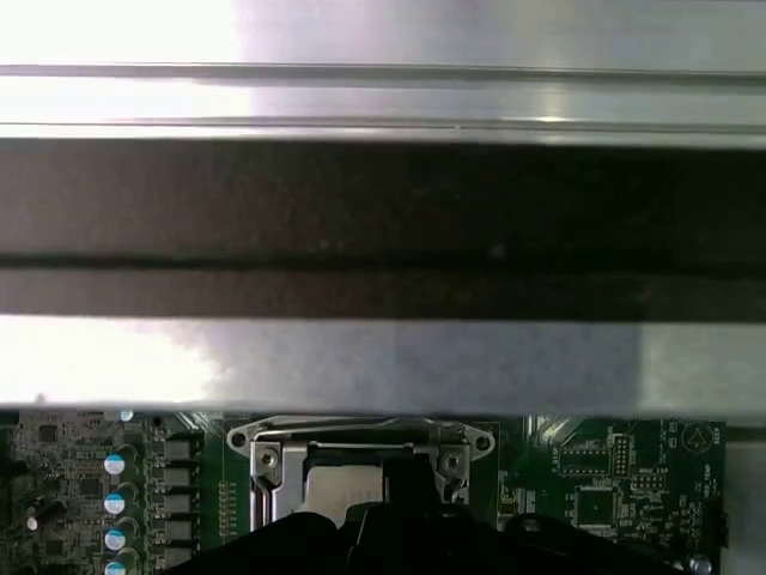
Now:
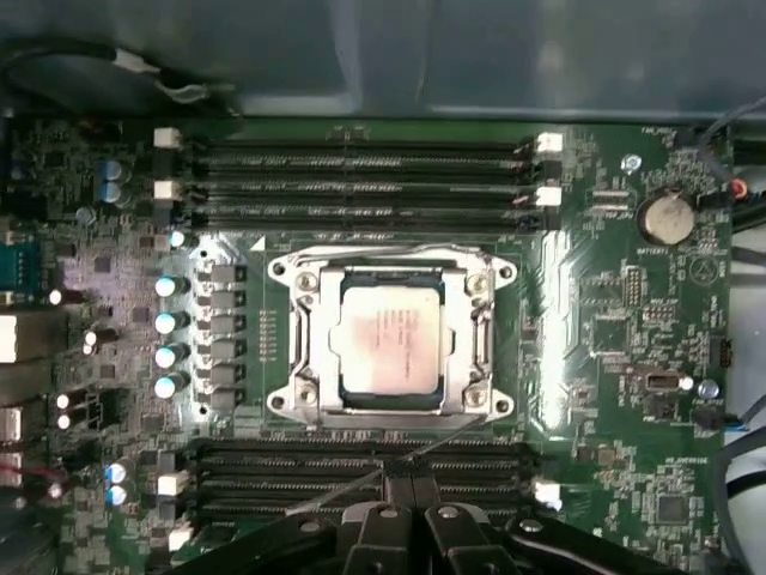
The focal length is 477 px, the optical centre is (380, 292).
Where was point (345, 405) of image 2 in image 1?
out of view
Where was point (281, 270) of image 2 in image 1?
[241, 440]
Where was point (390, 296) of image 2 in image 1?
[358, 475]
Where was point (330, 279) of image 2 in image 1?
[293, 457]
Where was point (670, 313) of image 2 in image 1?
[660, 483]
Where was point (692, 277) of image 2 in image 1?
[684, 444]
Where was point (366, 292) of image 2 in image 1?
[332, 471]
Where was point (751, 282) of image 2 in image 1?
[751, 438]
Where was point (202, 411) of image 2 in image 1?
out of view
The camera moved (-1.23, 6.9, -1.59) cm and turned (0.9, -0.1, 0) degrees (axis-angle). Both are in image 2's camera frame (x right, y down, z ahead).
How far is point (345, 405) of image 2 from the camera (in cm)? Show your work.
Match in image 1: out of view, so can't triangulate
Estimated depth ≈ 19.6 cm
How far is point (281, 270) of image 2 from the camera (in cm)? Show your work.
Match in image 1: (241, 440)
Lens distortion: small
Without the rotation = (241, 440) rotated by (-0.9, 0.1, 0) degrees = (241, 448)
Shift in y = 448 − 270 = 178 px
Pixels from centre = 448 − 292 = 156 px
Depth = (focal length × move down − pixels from centre × move ahead) ÷ shift = (477 × 6.9 − 156 × (-1.59)) ÷ 178 = (3291.3 − (-248.04)) ÷ 178 = 3539.34 ÷ 178 = 19.9 cm
